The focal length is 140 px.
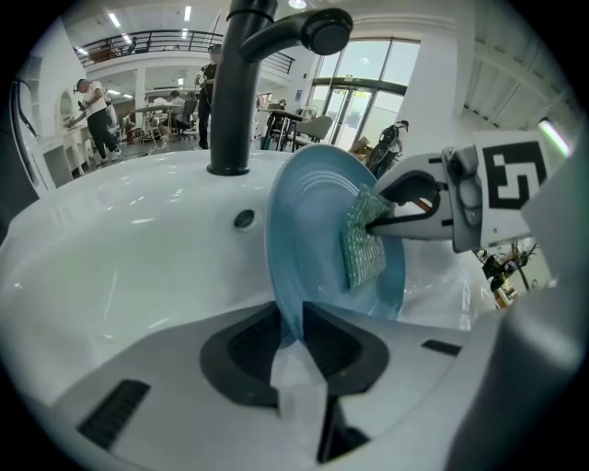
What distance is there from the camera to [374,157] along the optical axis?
211.1 cm

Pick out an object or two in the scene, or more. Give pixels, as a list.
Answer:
- plate [307, 220]

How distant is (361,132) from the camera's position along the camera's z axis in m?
3.124

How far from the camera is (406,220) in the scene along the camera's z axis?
0.125 meters

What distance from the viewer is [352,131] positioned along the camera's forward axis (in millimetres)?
3301

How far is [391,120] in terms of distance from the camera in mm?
2403

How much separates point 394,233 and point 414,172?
73mm

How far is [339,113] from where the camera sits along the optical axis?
3327 millimetres

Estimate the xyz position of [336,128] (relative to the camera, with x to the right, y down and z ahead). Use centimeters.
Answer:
(138.7, -332.4, 358.4)

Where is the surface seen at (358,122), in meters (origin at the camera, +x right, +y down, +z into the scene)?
(1.881, -3.172, 3.062)

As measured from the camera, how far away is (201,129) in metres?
1.507

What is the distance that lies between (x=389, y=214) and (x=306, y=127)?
156.2 cm

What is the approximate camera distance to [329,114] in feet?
11.745
